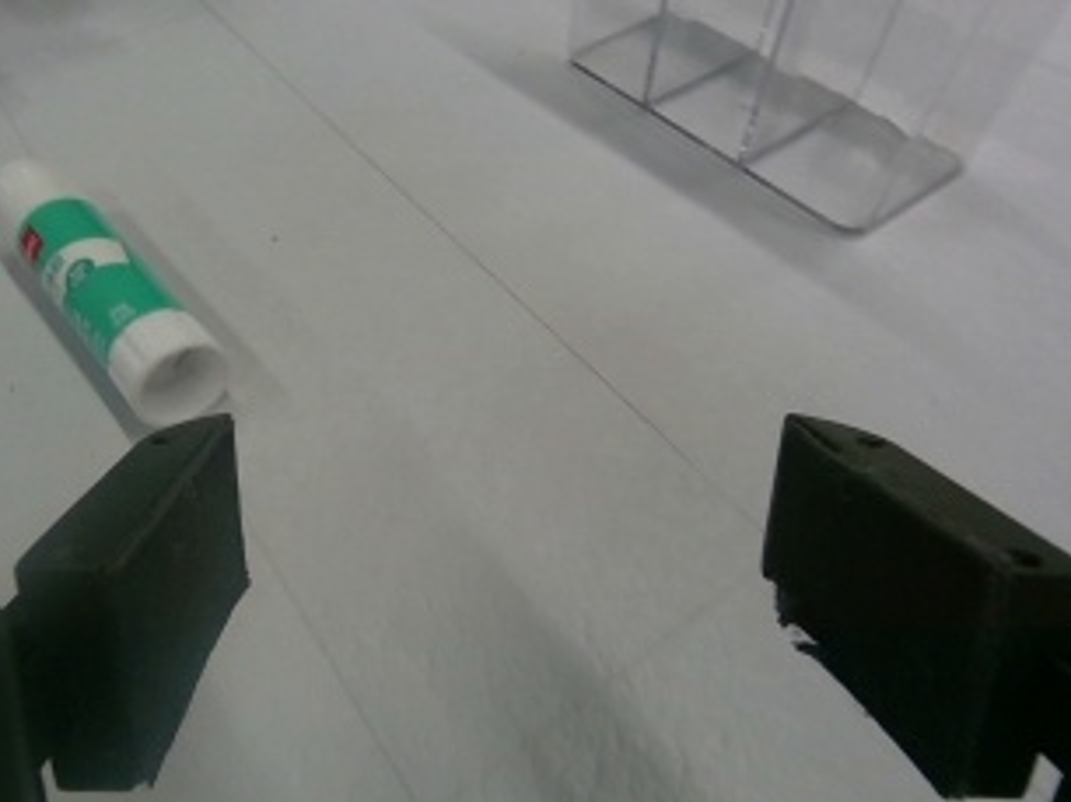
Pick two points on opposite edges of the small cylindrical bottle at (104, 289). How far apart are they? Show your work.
Actual size ≈ 2.1 cm
Opposite edges: (68, 316), (138, 264)
Size in the image = √((138 - 68)² + (316 - 264)²) = 87 px
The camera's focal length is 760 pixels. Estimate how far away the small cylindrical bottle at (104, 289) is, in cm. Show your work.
Distance from the camera = focal length × actual size / size in the image = 760 × 2.1 / 87 = 18.3 cm
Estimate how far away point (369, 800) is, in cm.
14.0
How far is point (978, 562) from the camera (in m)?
0.067
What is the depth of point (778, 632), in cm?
15.6
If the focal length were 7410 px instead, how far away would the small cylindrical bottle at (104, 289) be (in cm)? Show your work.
Distance from the camera = focal length × actual size / size in the image = 7410 × 2.1 / 87 = 178.9 cm
